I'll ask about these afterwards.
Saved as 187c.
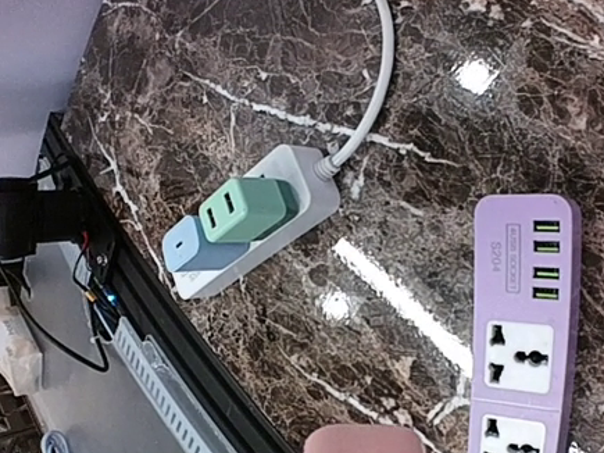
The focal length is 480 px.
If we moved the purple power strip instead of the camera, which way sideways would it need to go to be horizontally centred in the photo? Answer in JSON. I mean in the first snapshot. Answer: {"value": "left"}
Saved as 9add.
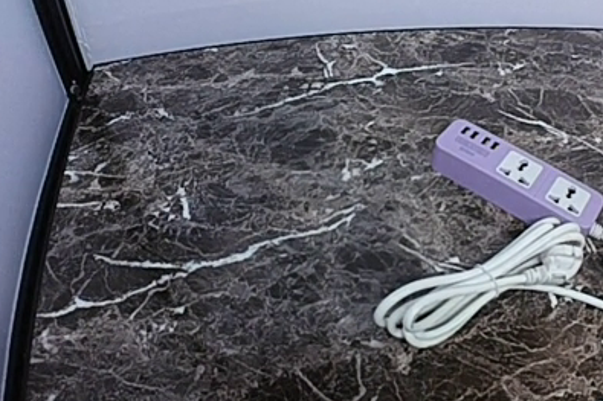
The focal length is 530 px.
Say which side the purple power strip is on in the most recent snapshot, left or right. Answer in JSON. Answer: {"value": "right"}
